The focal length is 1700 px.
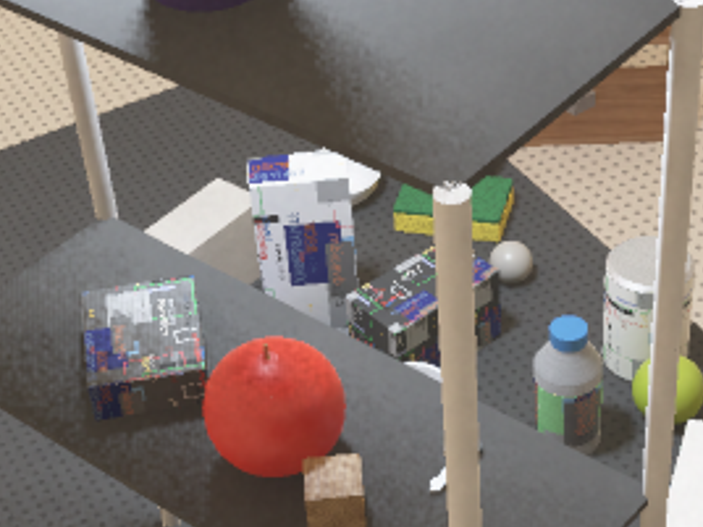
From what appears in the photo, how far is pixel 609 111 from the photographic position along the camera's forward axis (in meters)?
2.87

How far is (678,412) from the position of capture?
1.39 metres

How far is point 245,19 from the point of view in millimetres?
755

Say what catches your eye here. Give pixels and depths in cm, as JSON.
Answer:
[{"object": "box", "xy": [305, 232], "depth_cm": 145.7}, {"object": "block", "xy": [334, 496], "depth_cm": 91.2}]

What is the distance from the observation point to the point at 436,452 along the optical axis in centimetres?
97.6

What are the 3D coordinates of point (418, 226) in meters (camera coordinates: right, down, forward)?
(0.065, -0.035, 1.640)

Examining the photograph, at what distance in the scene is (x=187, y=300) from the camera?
1.05 metres

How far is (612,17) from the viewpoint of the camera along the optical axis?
2.415ft

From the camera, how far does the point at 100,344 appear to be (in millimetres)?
1026

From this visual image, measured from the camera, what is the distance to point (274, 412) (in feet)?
3.02
